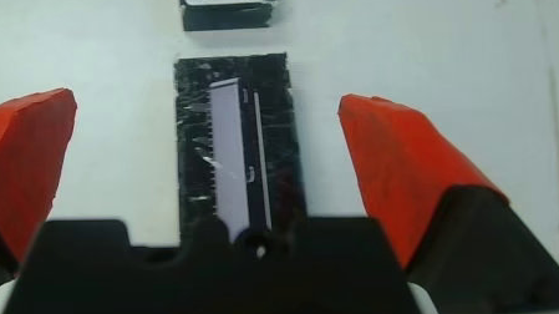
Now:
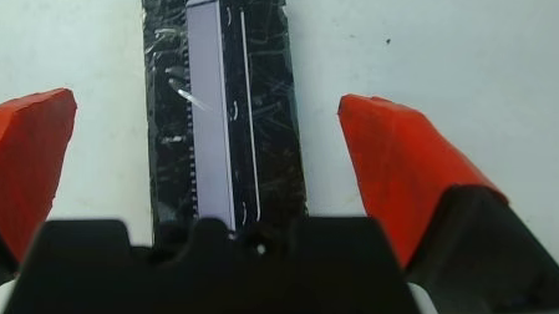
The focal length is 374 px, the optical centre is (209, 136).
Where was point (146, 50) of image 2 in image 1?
[177, 123]
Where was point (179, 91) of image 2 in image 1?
[204, 157]
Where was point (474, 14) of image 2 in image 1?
[449, 92]
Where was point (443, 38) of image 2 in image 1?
[424, 112]
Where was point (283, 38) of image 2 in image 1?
[290, 114]
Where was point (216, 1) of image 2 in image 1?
[234, 84]
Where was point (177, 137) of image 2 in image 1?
[202, 196]
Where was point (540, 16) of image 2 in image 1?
[506, 93]
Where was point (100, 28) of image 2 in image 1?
[135, 103]
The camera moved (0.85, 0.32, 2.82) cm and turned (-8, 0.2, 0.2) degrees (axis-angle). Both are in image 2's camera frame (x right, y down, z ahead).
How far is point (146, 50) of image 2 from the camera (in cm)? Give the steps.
Match in image 1: (177, 123)
Lens distortion: small
Without the rotation = (177, 123) rotated by (8, -0.2, -0.2) degrees = (175, 70)
Disparity in x = 175 − 146 = 29 px
Pixels from centre = 175 − 209 = -34 px
Depth = (focal length × move right − pixels from centre × move ahead) / disparity = (374 × 0.85 − (-34) × 2.82) / 29 = (317.9 − (-95.88)) / 29 = 413.78 / 29 = 14.3 cm
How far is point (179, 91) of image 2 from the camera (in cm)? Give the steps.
Match in image 1: (204, 157)
Lens distortion: small
Without the rotation = (204, 157) rotated by (8, -0.2, -0.2) degrees = (203, 105)
Disparity in x = 203 − 179 = 24 px
Pixels from centre = 203 − 209 = -6 px
Depth = (focal length × move right − pixels from centre × move ahead) / disparity = (374 × 0.85 − (-6) × 2.82) / 24 = (317.9 − (-16.92)) / 24 = 334.82 / 24 = 14.0 cm
